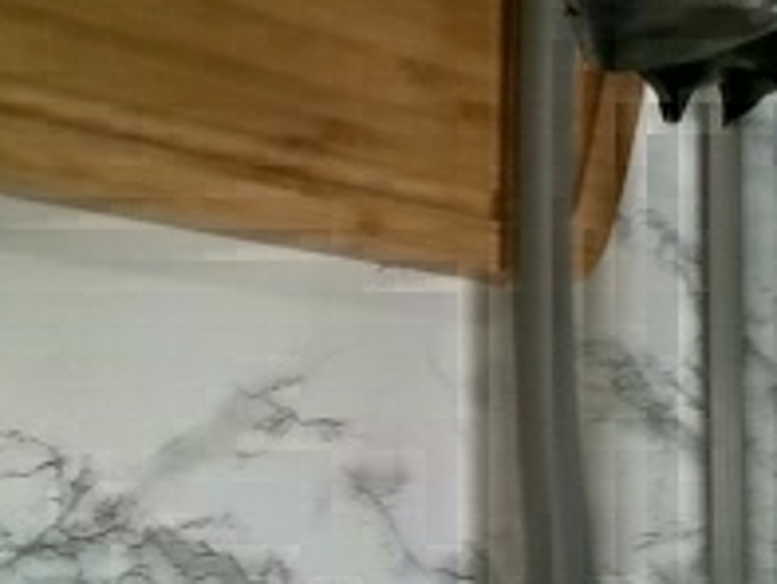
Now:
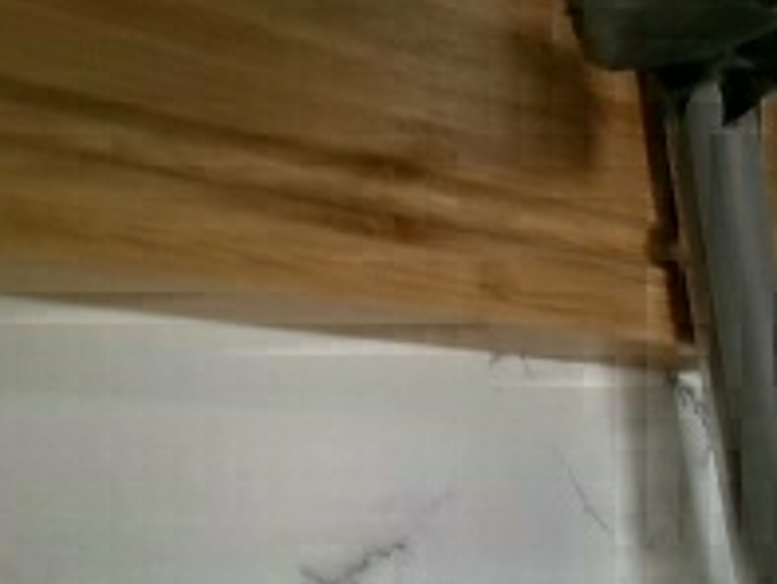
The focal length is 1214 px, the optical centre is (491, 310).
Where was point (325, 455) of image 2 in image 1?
[256, 319]
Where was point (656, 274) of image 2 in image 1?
[493, 225]
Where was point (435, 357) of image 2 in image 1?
[339, 264]
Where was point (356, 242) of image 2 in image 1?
[278, 192]
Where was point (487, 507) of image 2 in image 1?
[363, 362]
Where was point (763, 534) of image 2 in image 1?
[528, 397]
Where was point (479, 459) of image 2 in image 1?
[362, 332]
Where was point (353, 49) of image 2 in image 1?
[289, 70]
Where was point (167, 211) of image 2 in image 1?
[159, 169]
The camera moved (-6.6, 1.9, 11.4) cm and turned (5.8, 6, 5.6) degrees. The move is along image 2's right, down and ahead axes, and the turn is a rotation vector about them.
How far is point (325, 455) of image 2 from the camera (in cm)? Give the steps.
In image 1: (256, 319)
Lens distortion: small
Without the rotation = (256, 319) rotated by (-5.8, -6, -5.6) degrees = (127, 474)
Shift in x = 127 - 325 = -198 px
Pixels from centre = 127 - 491 = -364 px
Depth = (focal length · move right - pixels from centre · move ahead) / shift = (1214 · (-6.6) - (-364) · 11.4) / (-198) = (-8012.4 - (-4149.6)) / (-198) = -3862.8 / (-198) = 19.5 cm
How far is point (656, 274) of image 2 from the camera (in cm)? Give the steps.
In image 1: (493, 225)
Lens distortion: small
Without the rotation = (493, 225) rotated by (-5.8, -6, -5.6) degrees = (363, 354)
Shift in x = 363 - 656 = -293 px
Pixels from centre = 363 - 491 = -128 px
Depth = (focal length · move right - pixels from centre · move ahead) / shift = (1214 · (-6.6) - (-128) · 11.4) / (-293) = (-8012.4 - (-1459.2)) / (-293) = -6553.2 / (-293) = 22.4 cm
